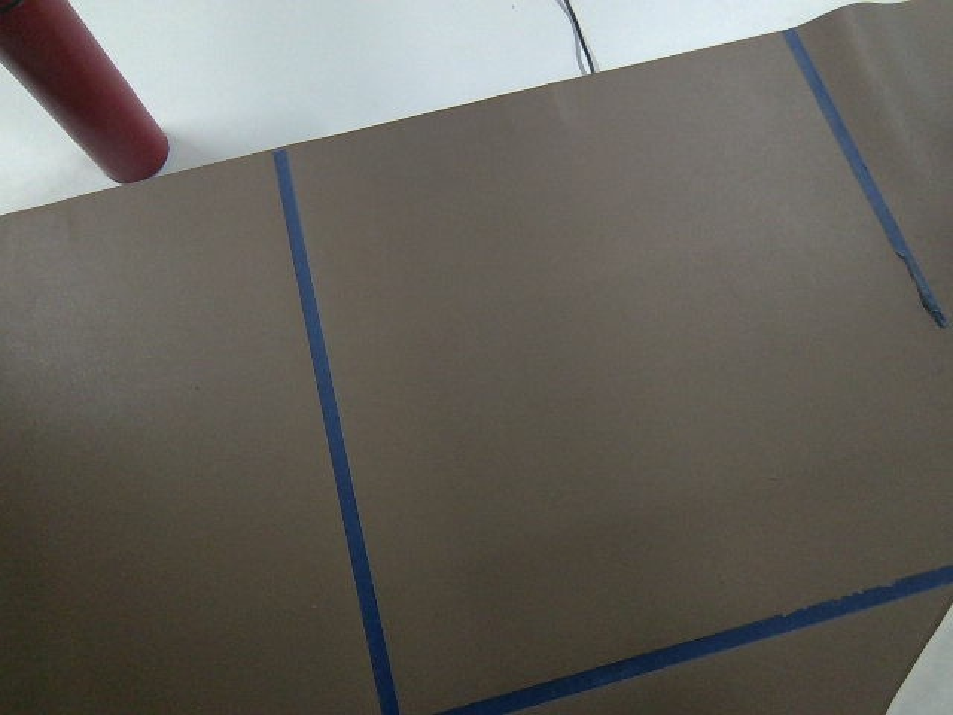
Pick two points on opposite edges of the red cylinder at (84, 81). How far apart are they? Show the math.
Real size ≈ 6.1 cm
Endpoints: (46, 110), (112, 62)
Apparent size = √((112 - 46)² + (110 - 62)²) = 82 px
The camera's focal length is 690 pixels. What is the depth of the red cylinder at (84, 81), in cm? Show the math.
Distance from the camera = focal length × real size / apparent size = 690 × 6.1 / 82 = 51.3 cm
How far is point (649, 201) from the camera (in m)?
0.490
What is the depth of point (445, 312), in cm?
46.8
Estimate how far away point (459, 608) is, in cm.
40.8
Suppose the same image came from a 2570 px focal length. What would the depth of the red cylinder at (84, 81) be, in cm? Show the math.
Distance from the camera = focal length × real size / apparent size = 2570 × 6.1 / 82 = 191.2 cm
